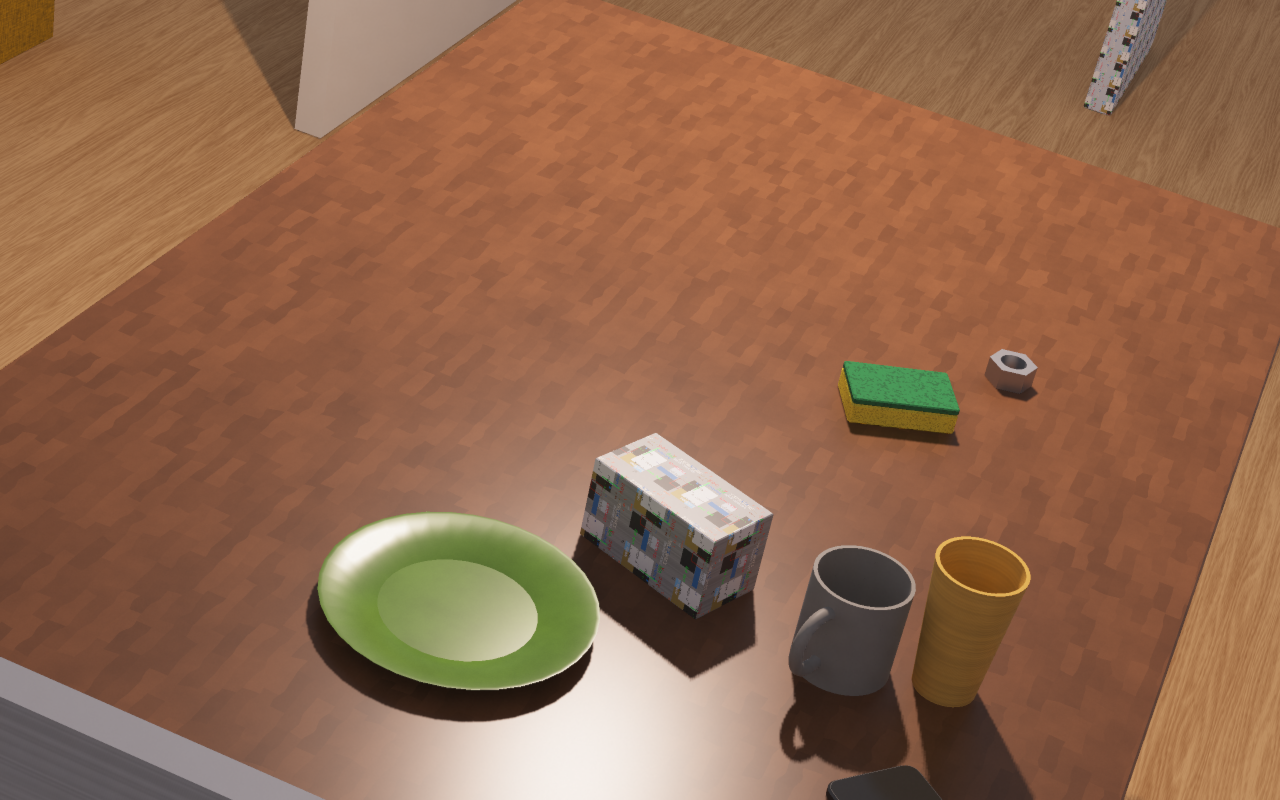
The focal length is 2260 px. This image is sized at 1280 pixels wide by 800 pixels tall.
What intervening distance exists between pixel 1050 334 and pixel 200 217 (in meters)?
1.993

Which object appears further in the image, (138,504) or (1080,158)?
(1080,158)

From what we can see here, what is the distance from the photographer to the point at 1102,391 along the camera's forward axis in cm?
208.5

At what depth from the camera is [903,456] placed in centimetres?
192.8

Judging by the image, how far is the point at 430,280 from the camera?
2.031 metres

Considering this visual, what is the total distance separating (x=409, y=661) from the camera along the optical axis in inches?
61.64

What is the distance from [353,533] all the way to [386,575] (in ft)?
0.142

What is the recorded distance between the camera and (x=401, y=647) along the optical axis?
5.194 ft

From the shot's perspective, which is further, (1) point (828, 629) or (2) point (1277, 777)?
(2) point (1277, 777)

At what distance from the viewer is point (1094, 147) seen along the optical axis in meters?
4.704

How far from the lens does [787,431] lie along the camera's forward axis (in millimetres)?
1928

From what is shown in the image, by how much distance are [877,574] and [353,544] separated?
0.386 metres

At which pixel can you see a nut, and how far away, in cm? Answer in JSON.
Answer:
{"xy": [1010, 371], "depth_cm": 204.3}

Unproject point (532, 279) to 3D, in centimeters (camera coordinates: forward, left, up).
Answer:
(206.6, 9.8, 11.0)

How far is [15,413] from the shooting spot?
1.746 meters

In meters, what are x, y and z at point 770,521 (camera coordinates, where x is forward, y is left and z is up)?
(1.692, -0.098, -0.091)

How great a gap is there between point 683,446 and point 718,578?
0.223m

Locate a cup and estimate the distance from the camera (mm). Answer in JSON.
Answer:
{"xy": [966, 617], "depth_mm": 1599}
